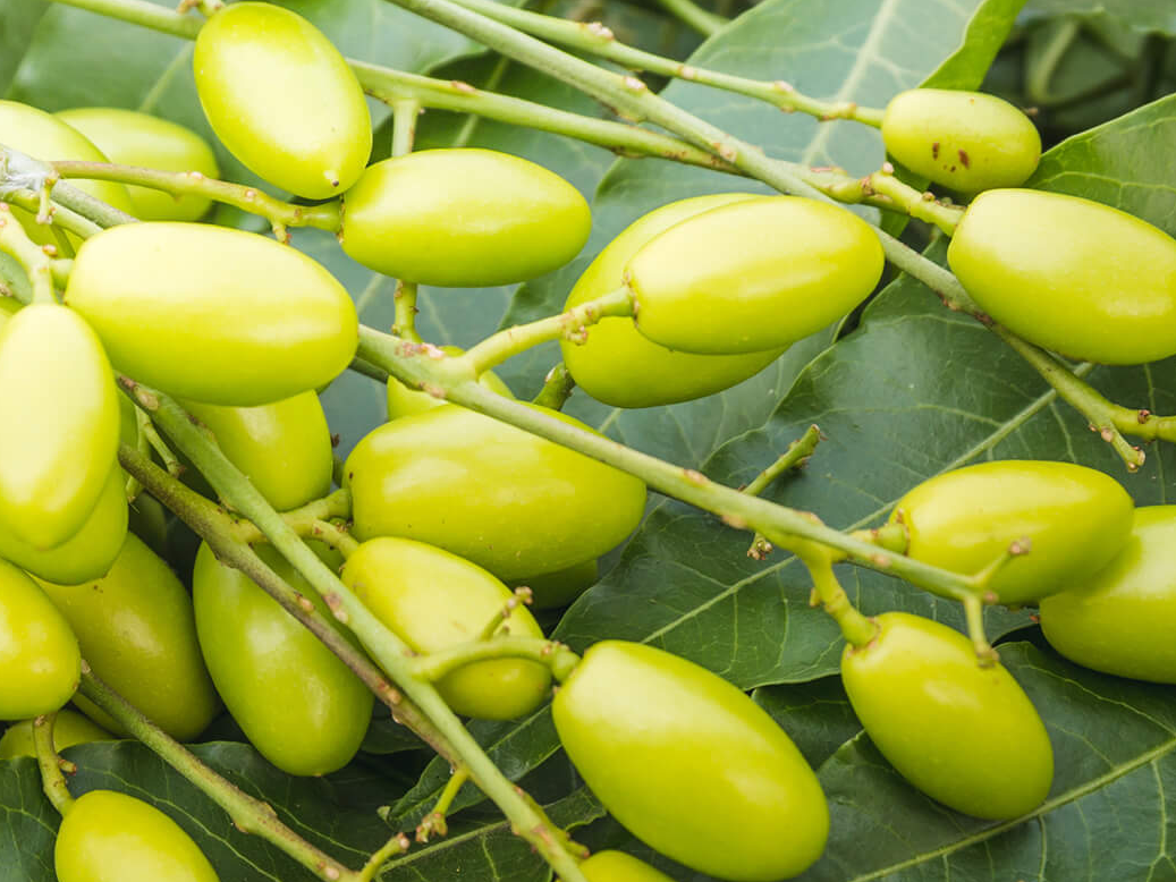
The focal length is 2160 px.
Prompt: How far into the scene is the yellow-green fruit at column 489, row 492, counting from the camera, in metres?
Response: 0.125 m.

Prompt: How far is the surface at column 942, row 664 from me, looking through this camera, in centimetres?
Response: 11.9 cm.

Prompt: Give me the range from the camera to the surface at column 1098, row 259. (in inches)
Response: 5.0 in.

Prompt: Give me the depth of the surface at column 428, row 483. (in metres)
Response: 0.126 m.

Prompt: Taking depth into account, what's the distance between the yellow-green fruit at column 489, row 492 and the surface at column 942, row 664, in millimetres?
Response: 27 mm.

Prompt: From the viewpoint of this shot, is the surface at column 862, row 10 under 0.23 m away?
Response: Yes.

